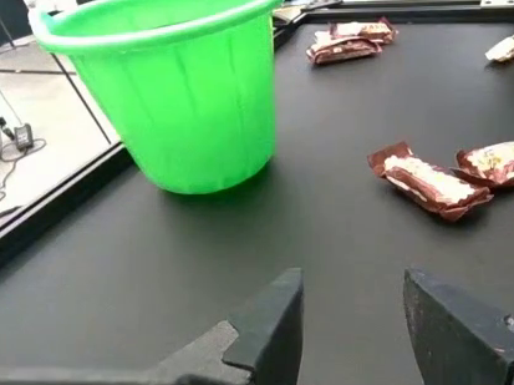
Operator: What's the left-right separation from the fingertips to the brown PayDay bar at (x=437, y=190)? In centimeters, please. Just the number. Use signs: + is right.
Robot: +7.0
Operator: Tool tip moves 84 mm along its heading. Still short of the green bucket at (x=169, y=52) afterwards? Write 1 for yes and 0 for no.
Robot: 1
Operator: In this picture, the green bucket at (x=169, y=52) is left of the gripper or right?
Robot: left
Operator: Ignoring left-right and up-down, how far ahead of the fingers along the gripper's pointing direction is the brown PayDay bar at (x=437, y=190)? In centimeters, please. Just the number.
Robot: 16.9
